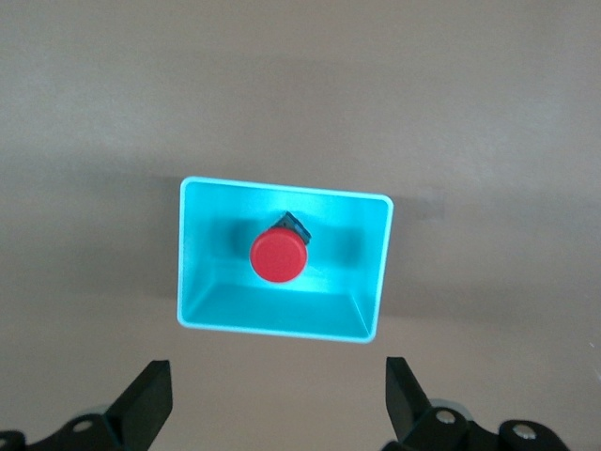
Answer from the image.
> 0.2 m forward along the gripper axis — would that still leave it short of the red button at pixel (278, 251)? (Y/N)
N
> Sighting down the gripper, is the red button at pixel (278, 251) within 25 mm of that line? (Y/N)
N
